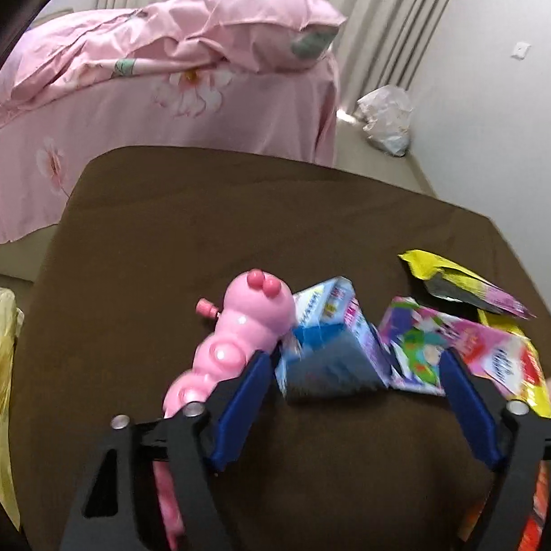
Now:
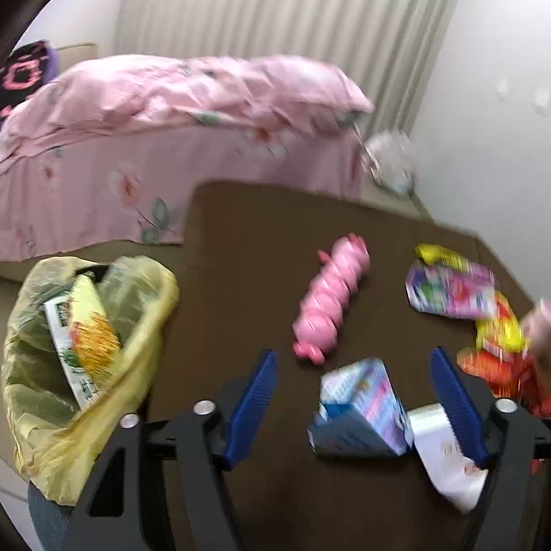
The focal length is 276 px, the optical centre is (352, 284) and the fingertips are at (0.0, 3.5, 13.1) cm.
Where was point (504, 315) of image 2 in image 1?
[530, 375]
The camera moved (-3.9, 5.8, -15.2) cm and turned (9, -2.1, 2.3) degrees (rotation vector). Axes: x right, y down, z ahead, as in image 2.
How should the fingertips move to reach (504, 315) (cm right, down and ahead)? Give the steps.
Match in image 1: (530, 375)
Lens distortion: too large to triangulate
Depth ≈ 31.5 cm
Right of the camera ≈ 19.5 cm
Down from the camera ≈ 4.0 cm
From the fingertips = (right, down, depth) - fingertips = (19.5, 4.0, 31.5) - (0.0, 3.5, 13.1) = (19.5, 0.5, 18.4) cm
Between the fingers? no
